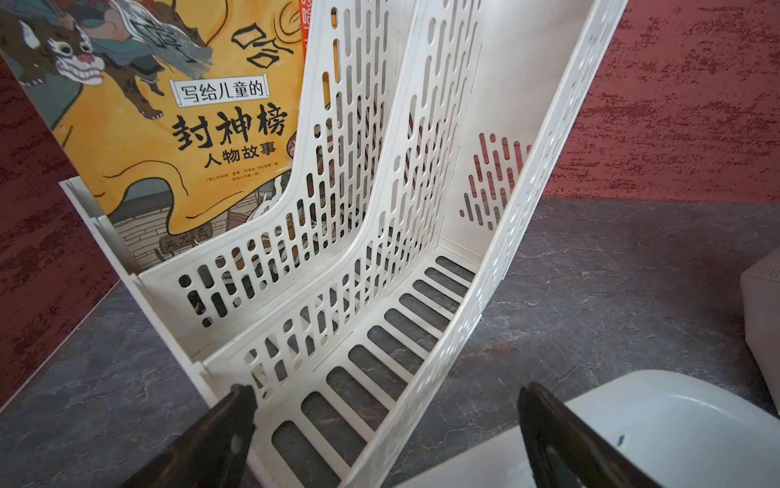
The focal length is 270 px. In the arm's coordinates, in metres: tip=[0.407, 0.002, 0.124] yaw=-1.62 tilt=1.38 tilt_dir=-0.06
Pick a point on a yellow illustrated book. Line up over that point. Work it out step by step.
Yellow illustrated book: at (168, 127)
Where the gripper would land: (382, 428)
Offset right in the image ≈ -0.138 m
Offset up in the image ≈ 0.129 m
Image right, in the arm's axes = (cos(yaw), sin(yaw)) = (cos(-1.62), sin(-1.62)) = (-0.049, -0.999)
Image up, in the arm's axes = (-sin(yaw), cos(yaw)) = (0.999, -0.049)
Move = offset right × image right + offset up × image up = -0.138 × (-0.049, -0.999) + 0.129 × (0.999, -0.049) = (0.136, 0.132) m
Target = tip + move = (0.407, 0.002) + (0.136, 0.132) = (0.543, 0.134) m
Length of the move = √(0.136² + 0.132²) = 0.190 m
Lined up before the move (within 0.02 m)? 0.190 ≥ 0.02, so no
